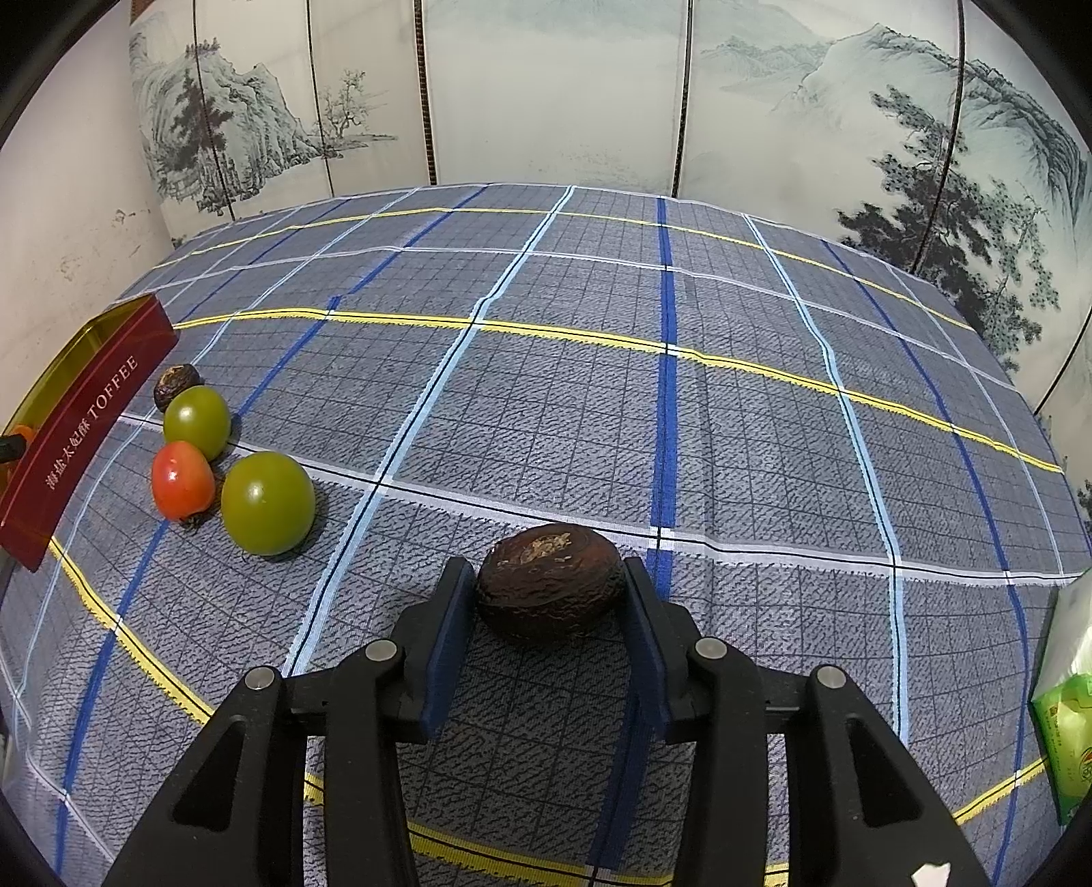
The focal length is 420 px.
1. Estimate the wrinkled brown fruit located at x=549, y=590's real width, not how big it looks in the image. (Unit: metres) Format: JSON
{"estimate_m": 0.038}
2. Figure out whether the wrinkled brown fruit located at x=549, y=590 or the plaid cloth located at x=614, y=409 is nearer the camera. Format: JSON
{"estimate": "wrinkled brown fruit"}
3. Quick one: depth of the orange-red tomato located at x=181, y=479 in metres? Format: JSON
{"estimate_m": 0.124}
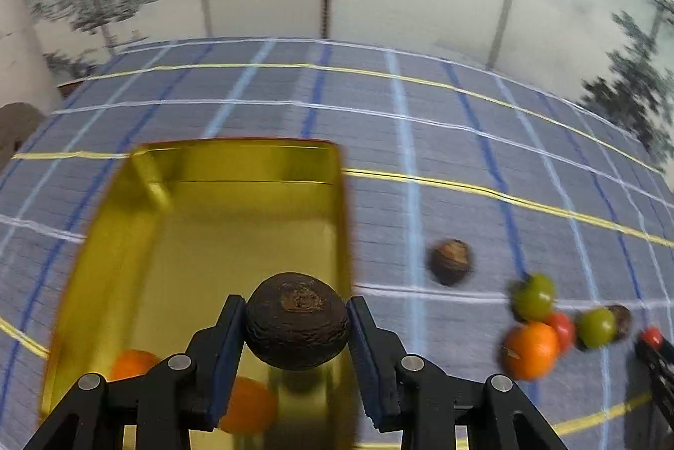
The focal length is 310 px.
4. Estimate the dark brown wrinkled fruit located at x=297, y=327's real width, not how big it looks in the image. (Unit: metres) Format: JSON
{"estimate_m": 0.037}
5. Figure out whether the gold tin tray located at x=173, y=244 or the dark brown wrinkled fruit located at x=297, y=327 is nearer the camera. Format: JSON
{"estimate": "dark brown wrinkled fruit"}
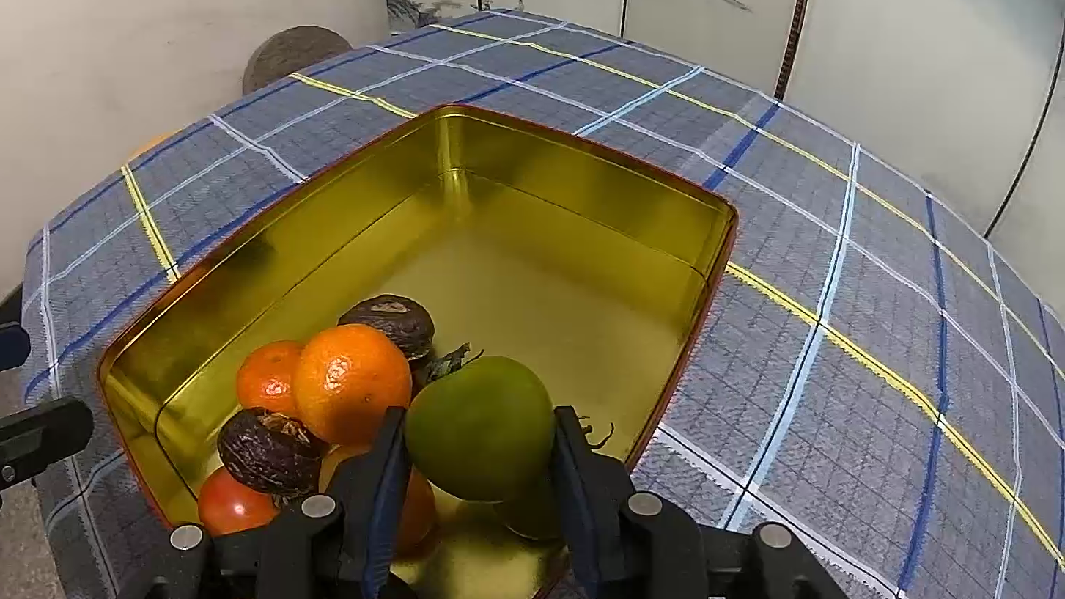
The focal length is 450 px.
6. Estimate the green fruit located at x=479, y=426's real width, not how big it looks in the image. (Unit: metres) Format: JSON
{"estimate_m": 0.036}
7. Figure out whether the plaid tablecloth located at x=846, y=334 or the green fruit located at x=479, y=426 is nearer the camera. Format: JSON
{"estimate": "green fruit"}
